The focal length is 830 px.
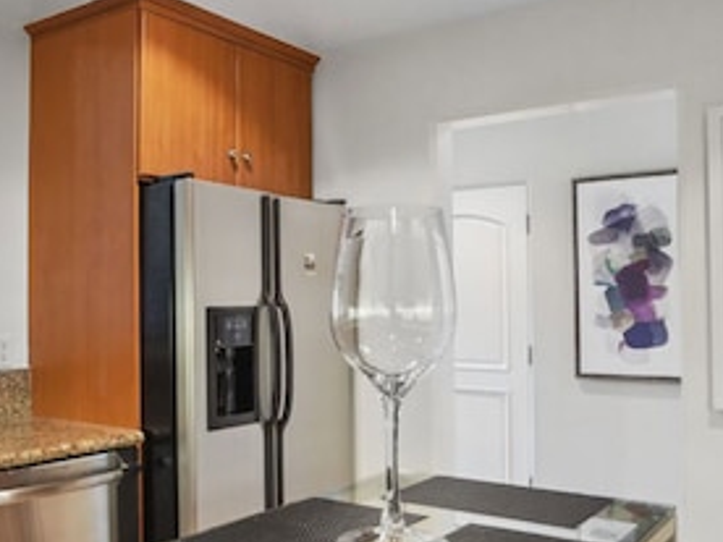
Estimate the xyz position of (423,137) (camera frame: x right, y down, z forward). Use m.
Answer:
(0.22, -0.50, 3.20)

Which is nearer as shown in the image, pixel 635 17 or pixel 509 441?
pixel 635 17

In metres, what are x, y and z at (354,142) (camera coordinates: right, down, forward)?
(-0.04, -0.51, 3.37)

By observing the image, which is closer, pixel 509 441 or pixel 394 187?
pixel 394 187

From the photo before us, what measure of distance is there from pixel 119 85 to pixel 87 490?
133cm

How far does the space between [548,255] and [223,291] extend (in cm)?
228

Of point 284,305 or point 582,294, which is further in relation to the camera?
point 582,294

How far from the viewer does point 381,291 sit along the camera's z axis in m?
1.35

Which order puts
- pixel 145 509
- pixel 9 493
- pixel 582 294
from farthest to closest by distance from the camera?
pixel 582 294
pixel 145 509
pixel 9 493

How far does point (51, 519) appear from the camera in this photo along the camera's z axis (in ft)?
7.43

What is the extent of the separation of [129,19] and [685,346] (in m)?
2.08

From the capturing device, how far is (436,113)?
10.5 ft

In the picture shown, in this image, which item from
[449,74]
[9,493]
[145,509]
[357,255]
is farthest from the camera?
[449,74]

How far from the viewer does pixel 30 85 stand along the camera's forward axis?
2995 mm

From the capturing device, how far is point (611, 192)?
4284mm

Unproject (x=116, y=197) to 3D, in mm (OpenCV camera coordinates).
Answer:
(-821, -242, 2700)

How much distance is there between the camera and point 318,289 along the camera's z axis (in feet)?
10.1

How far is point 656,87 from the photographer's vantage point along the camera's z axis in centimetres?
279

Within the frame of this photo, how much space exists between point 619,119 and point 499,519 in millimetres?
3181

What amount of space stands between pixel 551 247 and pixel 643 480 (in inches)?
49.2

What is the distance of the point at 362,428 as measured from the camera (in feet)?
10.6

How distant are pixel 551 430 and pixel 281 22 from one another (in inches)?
100

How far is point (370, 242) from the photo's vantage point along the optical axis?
53.1 inches
